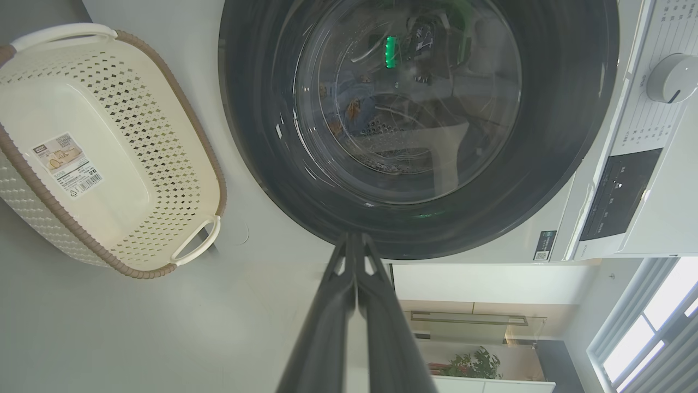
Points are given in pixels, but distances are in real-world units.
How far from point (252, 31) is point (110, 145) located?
0.295m

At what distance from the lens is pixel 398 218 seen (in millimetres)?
447

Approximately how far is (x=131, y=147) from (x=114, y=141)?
0.081 ft

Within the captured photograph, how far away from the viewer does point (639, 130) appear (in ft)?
1.197

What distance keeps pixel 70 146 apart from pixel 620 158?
806 millimetres

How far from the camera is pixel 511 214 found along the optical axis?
0.378 metres

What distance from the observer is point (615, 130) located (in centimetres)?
36.4

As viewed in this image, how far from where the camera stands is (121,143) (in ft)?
1.361

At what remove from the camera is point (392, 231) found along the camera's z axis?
1.445ft

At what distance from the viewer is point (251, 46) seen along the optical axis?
0.327 meters

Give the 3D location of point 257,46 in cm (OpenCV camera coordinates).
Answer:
(-11.6, -20.4, 33.1)

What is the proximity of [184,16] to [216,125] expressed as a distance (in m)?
0.146

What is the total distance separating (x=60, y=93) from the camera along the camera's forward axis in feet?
1.099

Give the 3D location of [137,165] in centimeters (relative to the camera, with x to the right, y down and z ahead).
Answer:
(-34.6, -7.1, 42.5)

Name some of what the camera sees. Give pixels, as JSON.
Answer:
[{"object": "door", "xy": [556, 137]}]

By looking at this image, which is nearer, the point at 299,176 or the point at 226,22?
the point at 226,22

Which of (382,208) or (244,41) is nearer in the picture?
(244,41)
